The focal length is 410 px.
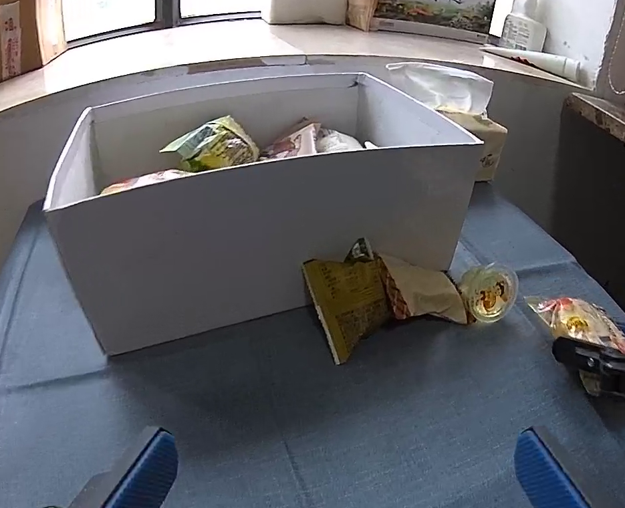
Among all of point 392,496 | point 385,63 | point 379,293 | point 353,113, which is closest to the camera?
point 392,496

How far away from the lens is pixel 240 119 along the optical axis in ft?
1.317

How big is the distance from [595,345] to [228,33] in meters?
0.715

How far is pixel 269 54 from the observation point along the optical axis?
45.7cm

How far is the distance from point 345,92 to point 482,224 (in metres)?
0.204

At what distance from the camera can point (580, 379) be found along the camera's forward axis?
249 mm

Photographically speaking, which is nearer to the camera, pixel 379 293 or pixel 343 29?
pixel 379 293

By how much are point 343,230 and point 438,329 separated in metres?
0.102

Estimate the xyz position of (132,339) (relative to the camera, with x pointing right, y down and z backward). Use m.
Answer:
(-0.125, 0.055, -0.260)

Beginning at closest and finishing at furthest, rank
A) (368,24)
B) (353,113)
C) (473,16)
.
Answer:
(353,113) → (368,24) → (473,16)

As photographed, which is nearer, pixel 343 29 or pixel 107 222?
pixel 107 222

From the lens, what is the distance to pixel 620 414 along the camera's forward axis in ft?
0.727

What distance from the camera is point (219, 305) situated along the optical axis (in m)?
0.272

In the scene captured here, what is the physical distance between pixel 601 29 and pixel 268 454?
33.20 inches

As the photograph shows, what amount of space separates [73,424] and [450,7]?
3.103 feet

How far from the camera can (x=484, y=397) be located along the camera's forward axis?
24.1cm

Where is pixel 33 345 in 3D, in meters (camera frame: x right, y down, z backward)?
(-0.221, 0.062, -0.263)

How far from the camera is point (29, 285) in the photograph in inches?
12.48

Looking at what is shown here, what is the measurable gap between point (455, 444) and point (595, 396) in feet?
0.407

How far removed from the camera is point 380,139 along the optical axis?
40.8 centimetres

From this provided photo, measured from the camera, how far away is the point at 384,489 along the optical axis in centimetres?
19.3

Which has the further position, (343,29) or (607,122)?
(343,29)

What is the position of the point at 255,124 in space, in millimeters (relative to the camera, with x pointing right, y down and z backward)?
(-60, -135, -410)
